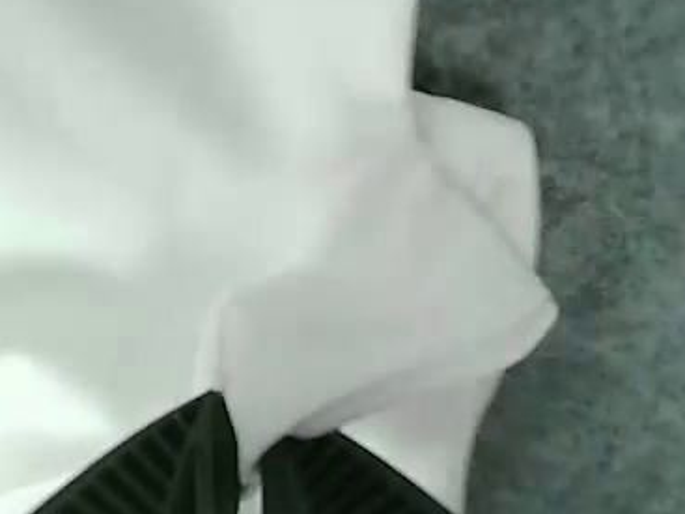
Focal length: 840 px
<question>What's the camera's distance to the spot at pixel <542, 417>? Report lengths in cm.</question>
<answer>Approximately 18.7 cm.</answer>
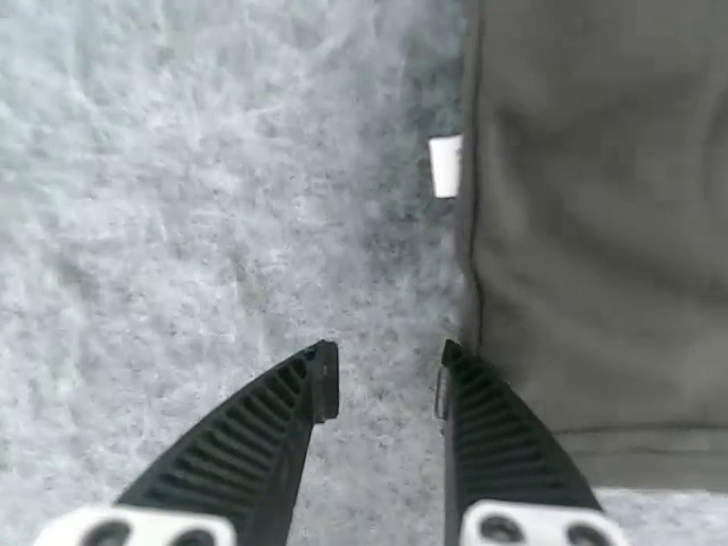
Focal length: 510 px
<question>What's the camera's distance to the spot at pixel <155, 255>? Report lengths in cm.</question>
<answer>Approximately 13.7 cm.</answer>
